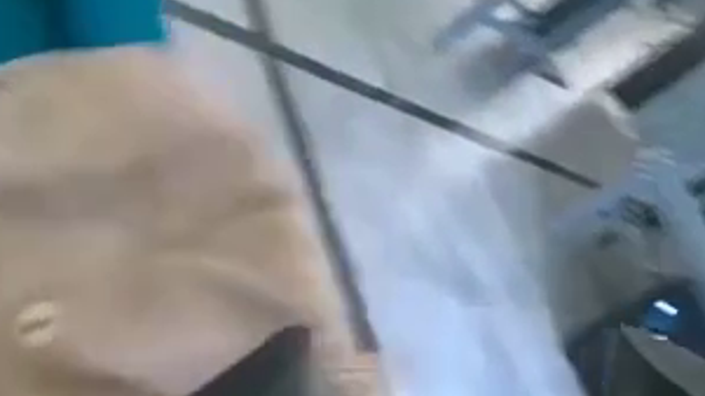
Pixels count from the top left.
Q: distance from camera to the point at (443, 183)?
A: About 2.57 meters.
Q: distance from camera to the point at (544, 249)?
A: About 2.90 meters.
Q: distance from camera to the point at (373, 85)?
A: About 2.57 meters.
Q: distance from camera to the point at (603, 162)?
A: About 4.00 meters.
